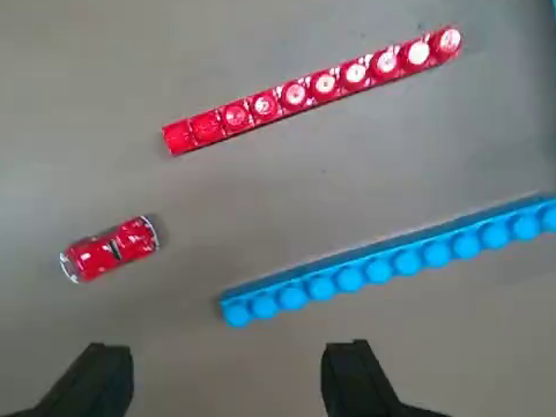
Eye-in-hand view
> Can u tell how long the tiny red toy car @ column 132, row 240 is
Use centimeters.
about 12.0 cm
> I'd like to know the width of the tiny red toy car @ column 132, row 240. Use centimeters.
about 4.1 cm
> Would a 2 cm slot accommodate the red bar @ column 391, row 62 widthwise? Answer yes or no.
no
